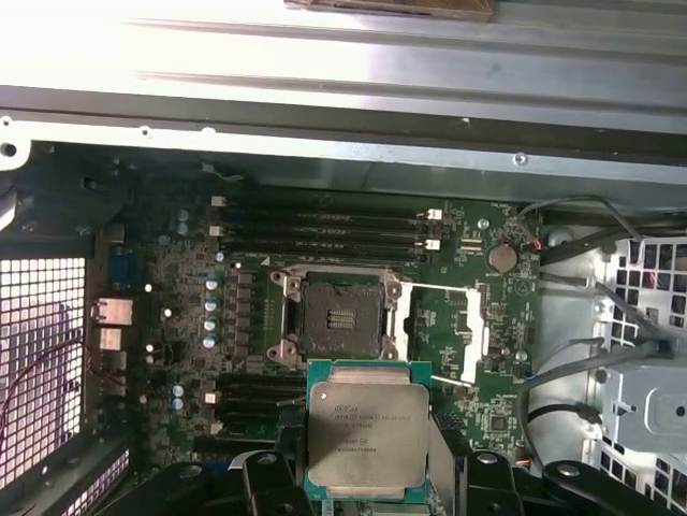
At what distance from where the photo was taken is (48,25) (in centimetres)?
31.2

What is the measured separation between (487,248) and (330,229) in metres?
0.12

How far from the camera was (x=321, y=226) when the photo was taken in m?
0.30

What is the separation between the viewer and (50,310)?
0.23 m

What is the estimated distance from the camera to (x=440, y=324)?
0.31 m

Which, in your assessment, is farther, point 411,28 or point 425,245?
point 411,28

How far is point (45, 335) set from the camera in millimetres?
231

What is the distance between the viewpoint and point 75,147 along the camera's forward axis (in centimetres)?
19.7

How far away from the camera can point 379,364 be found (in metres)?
0.16

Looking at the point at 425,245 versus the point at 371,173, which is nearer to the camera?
the point at 371,173

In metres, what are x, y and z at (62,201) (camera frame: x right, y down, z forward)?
(-0.134, -0.029, 0.200)

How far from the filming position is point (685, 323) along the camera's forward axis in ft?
0.83

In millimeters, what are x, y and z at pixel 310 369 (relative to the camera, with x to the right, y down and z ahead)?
(-11, 37, 148)

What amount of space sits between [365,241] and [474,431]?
16.4 centimetres

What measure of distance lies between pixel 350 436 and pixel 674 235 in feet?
0.84

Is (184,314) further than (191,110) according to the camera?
Yes

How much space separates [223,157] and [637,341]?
0.971ft

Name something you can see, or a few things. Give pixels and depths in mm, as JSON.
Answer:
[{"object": "dark open socket", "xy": [335, 316], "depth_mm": 306}, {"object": "cpu", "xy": [367, 431], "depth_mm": 148}]
